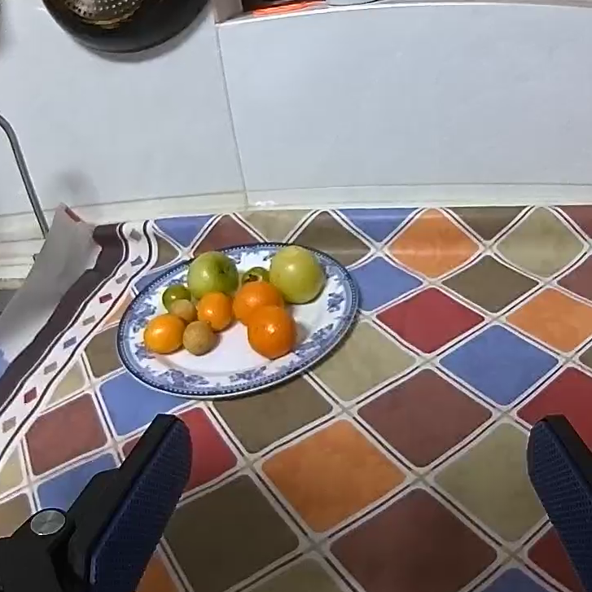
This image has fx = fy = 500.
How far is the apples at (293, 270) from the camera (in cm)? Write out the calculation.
Physical size ≈ 5.4 cm
Opposite edges: (276, 252), (318, 296)
Size in pixels = √((318 − 276)² + (296 − 252)²) = 61 px
Distance from the camera = focal length × physical size ÷ size in pixels = 500 × 5.4 ÷ 61 = 44.3 cm
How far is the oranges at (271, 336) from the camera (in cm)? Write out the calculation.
Physical size ≈ 4.0 cm
Opposite edges: (266, 307), (276, 358)
Size in pixels = √((276 − 266)² + (358 − 307)²) = 52 px
Distance from the camera = focal length × physical size ÷ size in pixels = 500 × 4.0 ÷ 52 = 38.5 cm
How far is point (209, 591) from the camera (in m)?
0.229
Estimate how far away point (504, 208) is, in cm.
48.2
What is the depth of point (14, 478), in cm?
29.0
